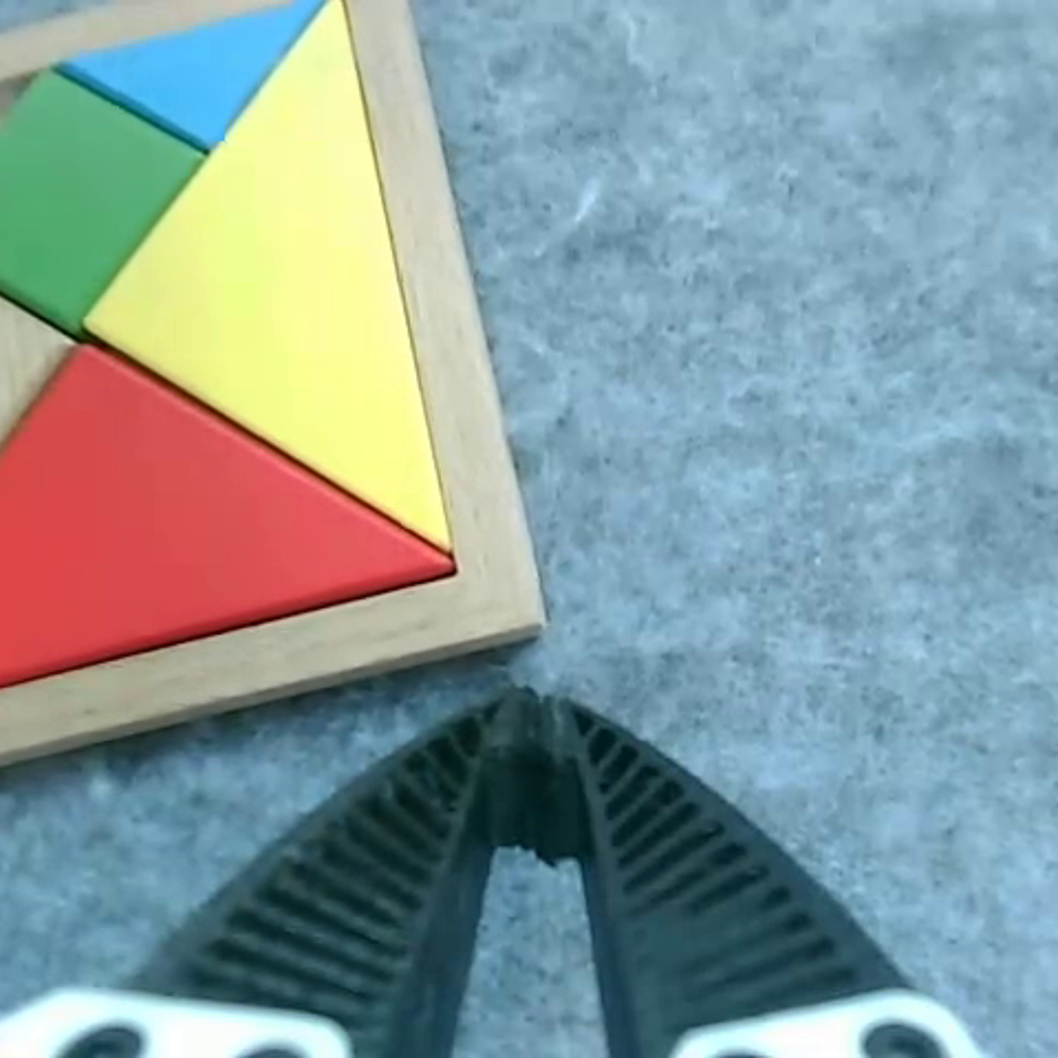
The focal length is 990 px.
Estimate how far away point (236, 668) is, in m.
0.136
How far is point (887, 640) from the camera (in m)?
0.139
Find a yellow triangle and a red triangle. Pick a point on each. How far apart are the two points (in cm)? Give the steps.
Yellow triangle: pixel (256, 298), depth ≈ 14.8 cm
Red triangle: pixel (128, 527), depth ≈ 14.0 cm
Offset across the image ≈ 3.7 cm
Depth offset = 14.8 − 14.0 = 0.8 cm
Straight-line distance = √(offset across the image² + depth offset²) = √(3.7² + 0.8²) = 3.8 cm
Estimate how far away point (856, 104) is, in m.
0.159
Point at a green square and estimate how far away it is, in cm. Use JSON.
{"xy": [45, 214], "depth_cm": 15.2}
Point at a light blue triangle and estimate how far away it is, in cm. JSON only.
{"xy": [192, 78], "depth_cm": 15.7}
